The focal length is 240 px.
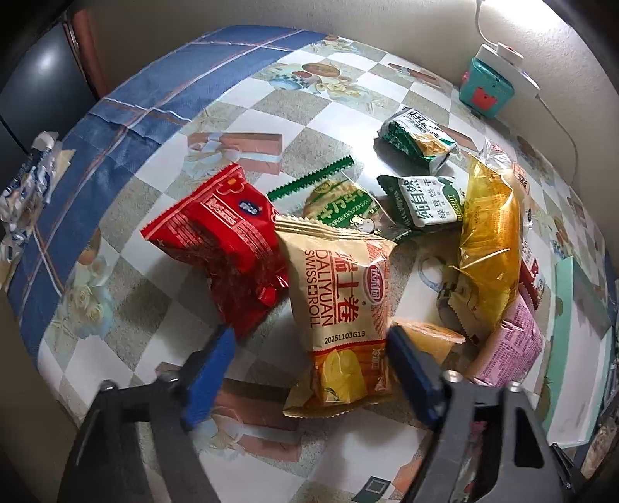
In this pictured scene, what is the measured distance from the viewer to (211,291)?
0.14 meters

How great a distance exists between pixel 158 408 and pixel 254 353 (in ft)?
0.28

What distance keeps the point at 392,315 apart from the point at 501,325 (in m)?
0.08

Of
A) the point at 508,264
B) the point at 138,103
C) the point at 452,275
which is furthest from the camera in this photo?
the point at 138,103

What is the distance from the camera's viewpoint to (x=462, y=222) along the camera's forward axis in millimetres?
155

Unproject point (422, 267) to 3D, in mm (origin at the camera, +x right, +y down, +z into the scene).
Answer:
(85, 2, 163)

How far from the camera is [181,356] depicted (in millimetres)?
129

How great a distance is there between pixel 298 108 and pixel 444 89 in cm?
29.1

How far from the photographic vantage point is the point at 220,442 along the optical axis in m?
0.11

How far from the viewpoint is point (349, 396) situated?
0.11 meters

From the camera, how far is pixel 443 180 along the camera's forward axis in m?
0.16

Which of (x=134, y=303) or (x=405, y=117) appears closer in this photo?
(x=134, y=303)

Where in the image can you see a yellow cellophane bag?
[488, 248]

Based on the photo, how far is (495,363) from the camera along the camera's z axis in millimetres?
109

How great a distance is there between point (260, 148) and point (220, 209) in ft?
0.32

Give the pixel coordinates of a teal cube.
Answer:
[486,91]

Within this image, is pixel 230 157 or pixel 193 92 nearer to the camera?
pixel 230 157

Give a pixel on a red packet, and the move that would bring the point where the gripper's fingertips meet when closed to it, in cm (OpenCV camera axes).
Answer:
(228,248), offset (-3.9, -4.3, -1.9)

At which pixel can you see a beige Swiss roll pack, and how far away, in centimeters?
[341,310], 10.6 centimeters

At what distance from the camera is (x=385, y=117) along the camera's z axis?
8.53 inches

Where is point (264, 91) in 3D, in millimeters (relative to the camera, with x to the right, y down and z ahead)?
(-51, -200, 216)
